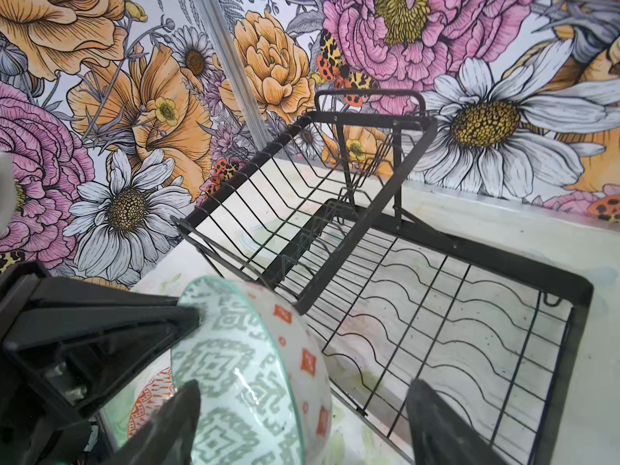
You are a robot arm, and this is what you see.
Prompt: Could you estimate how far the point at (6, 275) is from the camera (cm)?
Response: Roughly 14.5 centimetres

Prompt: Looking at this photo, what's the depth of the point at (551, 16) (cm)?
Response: Roughly 35.1 centimetres

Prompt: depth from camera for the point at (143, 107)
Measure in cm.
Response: Roughly 62.8 centimetres

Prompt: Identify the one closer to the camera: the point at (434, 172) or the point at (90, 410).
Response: The point at (90, 410)

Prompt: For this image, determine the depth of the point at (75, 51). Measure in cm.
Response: Roughly 51.8 centimetres

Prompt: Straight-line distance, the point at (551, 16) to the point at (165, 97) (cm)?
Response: Roughly 73.6 centimetres

